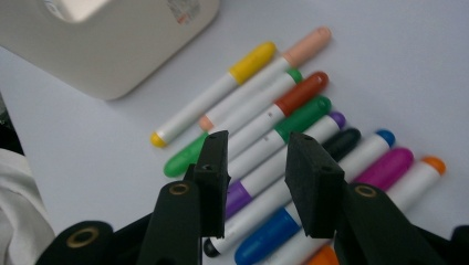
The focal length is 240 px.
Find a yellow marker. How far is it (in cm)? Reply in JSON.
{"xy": [247, 67], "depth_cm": 20.7}
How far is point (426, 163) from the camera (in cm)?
15.5
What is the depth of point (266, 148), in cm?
18.0
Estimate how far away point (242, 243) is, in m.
0.162
